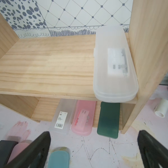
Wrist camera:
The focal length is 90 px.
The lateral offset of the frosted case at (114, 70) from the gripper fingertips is 1.5 inches to the right.
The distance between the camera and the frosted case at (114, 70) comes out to 6.7 inches.
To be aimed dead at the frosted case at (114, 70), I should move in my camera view up.
